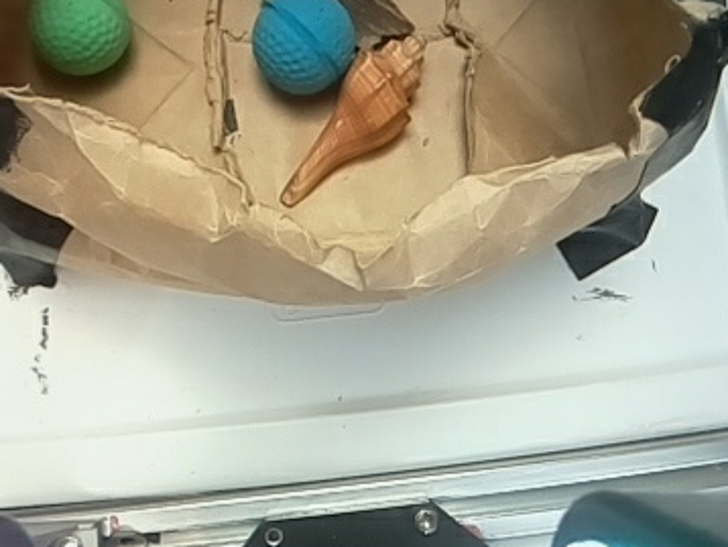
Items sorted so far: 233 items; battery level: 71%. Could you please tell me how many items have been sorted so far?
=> 233 items.
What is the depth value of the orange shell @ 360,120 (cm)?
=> About 27.6 cm
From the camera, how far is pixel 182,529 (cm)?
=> About 26.4 cm
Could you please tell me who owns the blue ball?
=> The photo can't show that.
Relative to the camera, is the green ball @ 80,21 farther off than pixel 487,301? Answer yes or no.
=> No
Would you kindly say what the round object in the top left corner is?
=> A green dimpled ball.
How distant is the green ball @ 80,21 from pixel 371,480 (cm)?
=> About 21.5 cm
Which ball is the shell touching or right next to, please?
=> The shell is right next to the blue ball.
